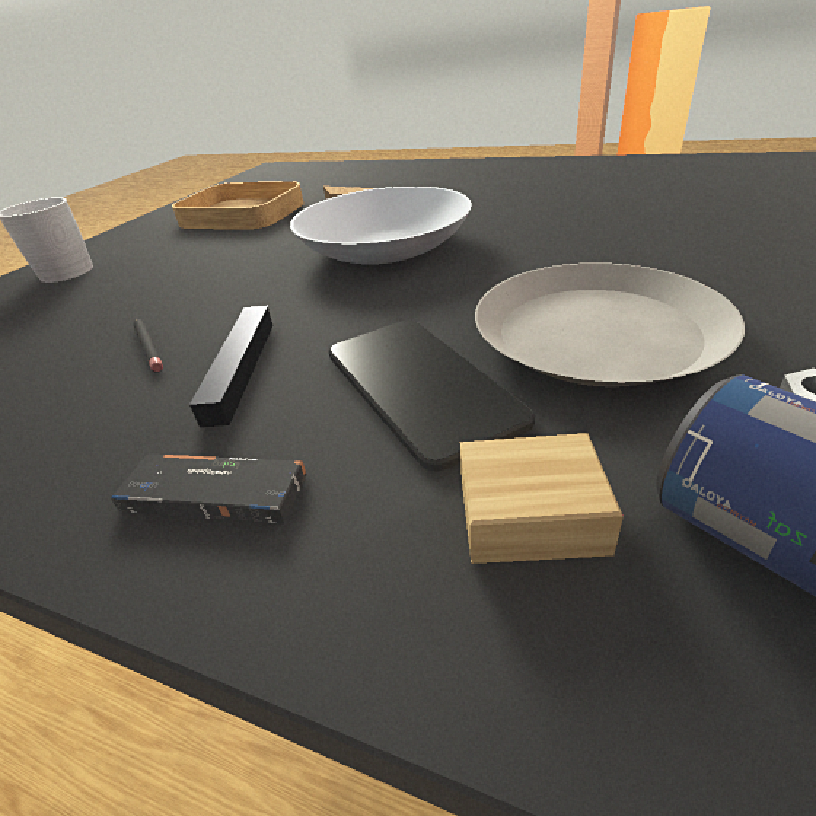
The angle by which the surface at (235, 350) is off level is 1 deg.
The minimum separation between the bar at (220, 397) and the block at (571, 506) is 15.7cm.
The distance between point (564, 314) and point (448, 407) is 14.6cm.
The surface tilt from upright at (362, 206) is 41 deg.
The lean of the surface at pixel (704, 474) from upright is 21 deg.
